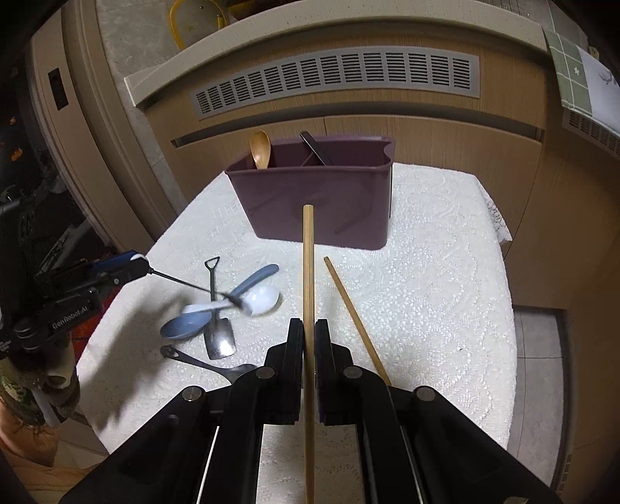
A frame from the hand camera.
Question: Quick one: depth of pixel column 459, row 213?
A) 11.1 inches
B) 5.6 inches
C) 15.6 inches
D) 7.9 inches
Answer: A

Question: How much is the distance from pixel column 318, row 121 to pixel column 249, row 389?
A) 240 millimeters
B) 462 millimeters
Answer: B

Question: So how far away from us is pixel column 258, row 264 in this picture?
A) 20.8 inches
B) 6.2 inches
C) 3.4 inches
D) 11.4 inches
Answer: D

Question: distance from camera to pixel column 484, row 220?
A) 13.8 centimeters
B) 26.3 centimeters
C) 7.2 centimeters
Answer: B

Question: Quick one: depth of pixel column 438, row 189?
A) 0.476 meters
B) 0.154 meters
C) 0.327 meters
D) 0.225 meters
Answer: C

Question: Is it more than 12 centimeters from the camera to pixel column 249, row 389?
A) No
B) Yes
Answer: A

